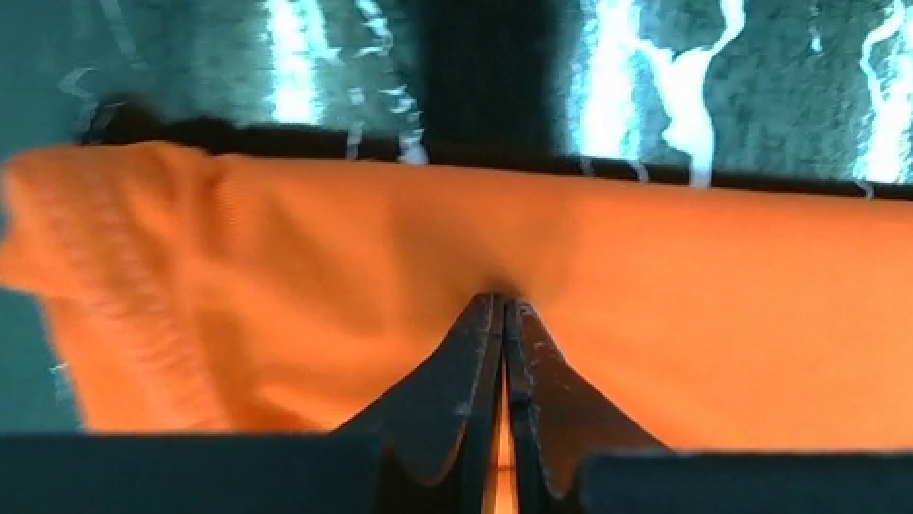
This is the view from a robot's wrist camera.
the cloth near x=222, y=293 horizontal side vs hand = Left.
